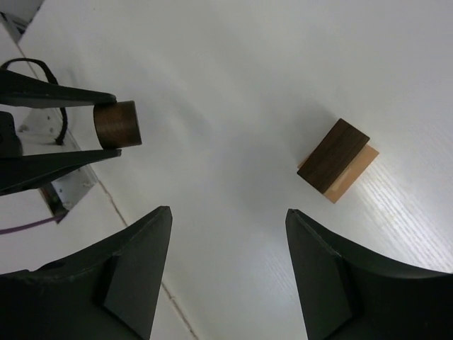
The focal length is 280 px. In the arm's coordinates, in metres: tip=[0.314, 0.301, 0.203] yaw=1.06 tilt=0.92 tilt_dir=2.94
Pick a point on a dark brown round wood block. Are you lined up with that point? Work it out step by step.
Dark brown round wood block: at (115, 120)
Spot straight below the gripper: (291, 191)
Gap right in the image: about -0.095 m
Gap up in the image: about 0.061 m
Image right, in the arm's axes = (cos(yaw), sin(yaw)) = (cos(1.06), sin(1.06)) = (0.489, 0.872)
Image up, in the arm's axes = (-sin(yaw), cos(yaw)) = (-0.872, 0.489)
Move = gap right * image right + gap up * image up = -0.095 * (0.489, 0.872) + 0.061 * (-0.872, 0.489) = (-0.100, -0.053) m
Goal = tip + move = (0.314, 0.301) + (-0.100, -0.053) = (0.214, 0.248) m
Distance to move = sqrt((-0.100)^2 + (-0.053)^2) = 0.113 m
Lined up (within 0.02 m)? 0.113 >= 0.02, so no
